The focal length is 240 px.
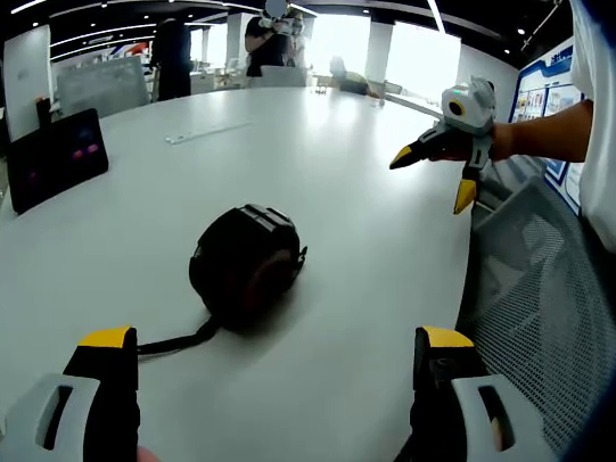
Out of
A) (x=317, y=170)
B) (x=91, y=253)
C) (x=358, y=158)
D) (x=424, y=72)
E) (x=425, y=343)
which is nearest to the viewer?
(x=425, y=343)

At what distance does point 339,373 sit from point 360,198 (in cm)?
27.3

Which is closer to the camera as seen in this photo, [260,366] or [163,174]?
[260,366]

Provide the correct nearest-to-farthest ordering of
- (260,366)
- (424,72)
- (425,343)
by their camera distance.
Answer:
1. (425,343)
2. (260,366)
3. (424,72)

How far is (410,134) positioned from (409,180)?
509 millimetres

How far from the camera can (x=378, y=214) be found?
1.153ft

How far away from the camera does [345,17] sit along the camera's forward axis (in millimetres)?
3918

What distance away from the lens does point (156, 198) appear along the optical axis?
30.1cm

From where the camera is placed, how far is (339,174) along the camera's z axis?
43.9 centimetres

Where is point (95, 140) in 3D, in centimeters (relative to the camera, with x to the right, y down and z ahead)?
(-40.8, -17.3, 30.4)

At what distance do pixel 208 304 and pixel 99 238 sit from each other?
210mm

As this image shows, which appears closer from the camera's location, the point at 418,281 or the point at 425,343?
the point at 425,343

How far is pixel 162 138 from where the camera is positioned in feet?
1.598

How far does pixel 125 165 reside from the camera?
36.4 centimetres

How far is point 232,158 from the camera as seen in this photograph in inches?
16.90

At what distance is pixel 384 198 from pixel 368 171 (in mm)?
105

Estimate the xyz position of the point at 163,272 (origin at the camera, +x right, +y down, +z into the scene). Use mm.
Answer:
(-148, 45, 215)

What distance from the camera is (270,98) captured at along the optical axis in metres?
1.004

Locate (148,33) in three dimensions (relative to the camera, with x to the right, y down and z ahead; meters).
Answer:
(-3.848, -4.951, 3.445)

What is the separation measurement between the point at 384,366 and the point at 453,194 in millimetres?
434

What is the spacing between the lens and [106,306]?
0.166m

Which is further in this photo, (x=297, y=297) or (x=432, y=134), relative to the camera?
(x=432, y=134)

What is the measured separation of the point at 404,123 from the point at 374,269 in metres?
1.041
